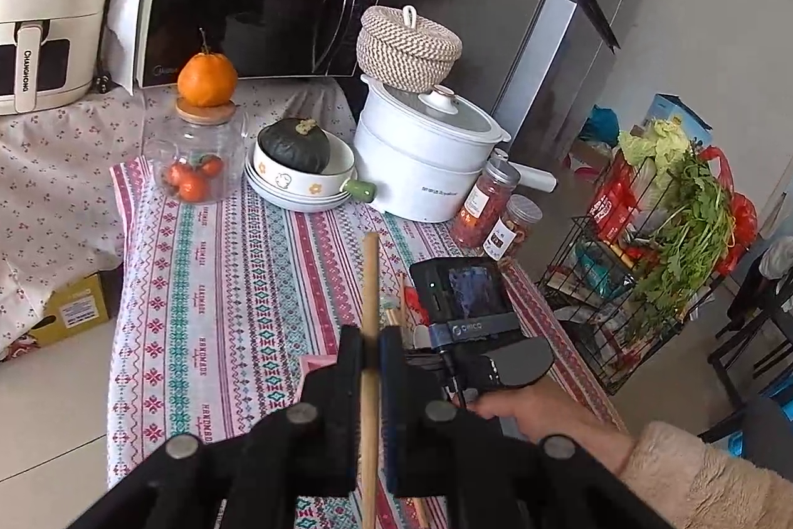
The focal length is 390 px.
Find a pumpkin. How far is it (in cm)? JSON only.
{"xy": [297, 144], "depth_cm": 50.5}
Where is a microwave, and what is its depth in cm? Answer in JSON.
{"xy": [279, 2], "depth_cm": 52.9}
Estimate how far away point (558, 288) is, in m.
0.694
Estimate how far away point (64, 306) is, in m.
0.511
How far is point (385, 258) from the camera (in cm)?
53.6
